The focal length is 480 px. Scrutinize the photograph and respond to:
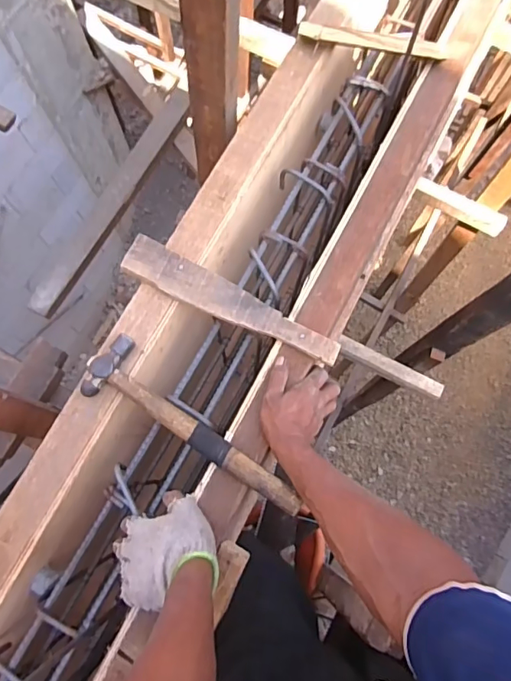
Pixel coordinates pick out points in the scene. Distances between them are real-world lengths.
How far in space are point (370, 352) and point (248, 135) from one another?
747 mm

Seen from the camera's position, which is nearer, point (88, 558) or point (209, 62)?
point (209, 62)

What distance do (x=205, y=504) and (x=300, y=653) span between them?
0.733 feet

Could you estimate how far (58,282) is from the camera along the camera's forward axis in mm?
2130

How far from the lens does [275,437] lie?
59.5 cm

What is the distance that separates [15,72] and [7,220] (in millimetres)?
712

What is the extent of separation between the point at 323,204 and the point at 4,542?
0.67 meters

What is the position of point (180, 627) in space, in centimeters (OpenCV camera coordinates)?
(-7.0, 26.6, 44.6)

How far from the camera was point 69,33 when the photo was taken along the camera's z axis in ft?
7.55

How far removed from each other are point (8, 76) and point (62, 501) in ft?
7.19

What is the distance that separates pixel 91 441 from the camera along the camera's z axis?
25.62 inches

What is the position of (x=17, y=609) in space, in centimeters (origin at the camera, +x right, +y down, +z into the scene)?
(-32.5, 36.7, 65.4)

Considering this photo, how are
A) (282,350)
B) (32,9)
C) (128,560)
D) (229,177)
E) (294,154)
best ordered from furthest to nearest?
(32,9)
(294,154)
(229,177)
(282,350)
(128,560)

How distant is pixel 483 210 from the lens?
1385 mm

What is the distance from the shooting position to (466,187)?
2232mm

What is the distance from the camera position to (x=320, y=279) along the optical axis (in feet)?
2.27

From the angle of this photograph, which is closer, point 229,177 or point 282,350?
point 282,350

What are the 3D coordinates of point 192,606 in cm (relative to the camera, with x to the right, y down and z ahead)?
(-6.3, 26.5, 47.9)

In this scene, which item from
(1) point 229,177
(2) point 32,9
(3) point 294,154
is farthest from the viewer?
(2) point 32,9

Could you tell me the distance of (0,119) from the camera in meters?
1.25

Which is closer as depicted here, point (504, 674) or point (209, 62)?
point (504, 674)

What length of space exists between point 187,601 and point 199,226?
501mm

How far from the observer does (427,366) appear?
124.2 centimetres
